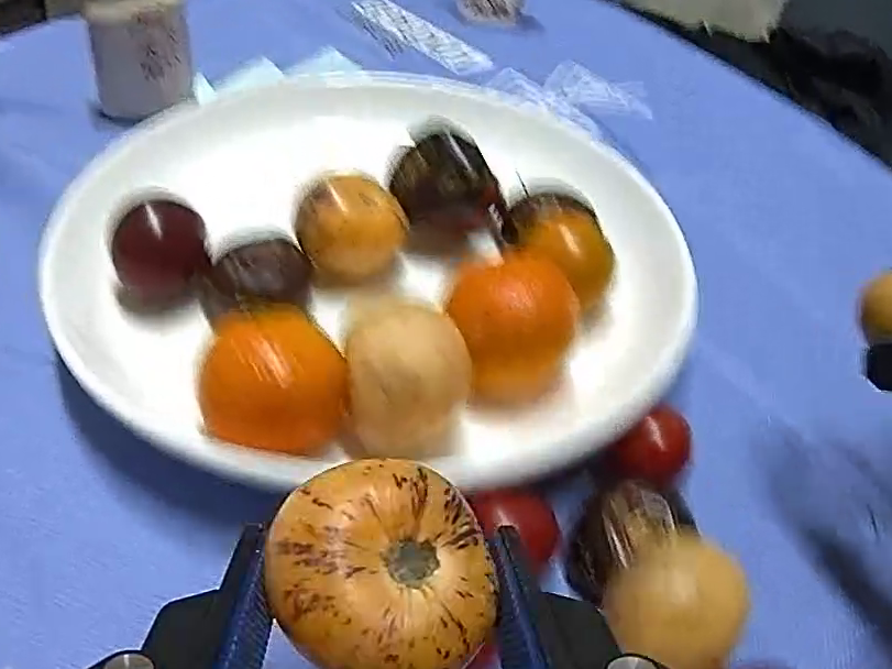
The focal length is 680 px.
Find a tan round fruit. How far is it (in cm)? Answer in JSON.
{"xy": [376, 559], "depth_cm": 9.9}
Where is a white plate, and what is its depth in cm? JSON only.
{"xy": [235, 157], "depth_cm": 32.0}
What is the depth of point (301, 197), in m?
0.25
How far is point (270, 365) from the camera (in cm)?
18.4
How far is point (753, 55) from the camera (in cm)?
108.9
